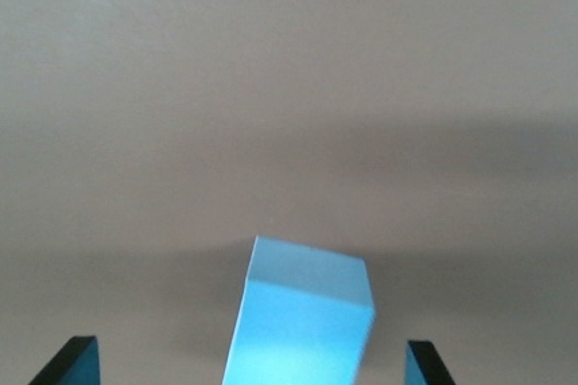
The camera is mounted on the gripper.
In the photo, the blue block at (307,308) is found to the right of the gripper.
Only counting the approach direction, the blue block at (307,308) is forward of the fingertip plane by 0.068 m.
